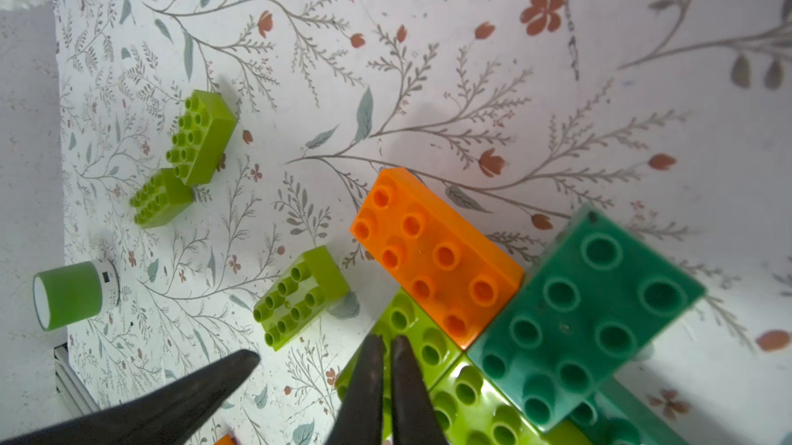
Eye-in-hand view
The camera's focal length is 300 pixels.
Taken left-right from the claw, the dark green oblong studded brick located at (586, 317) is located 5.7 centimeters to the right.
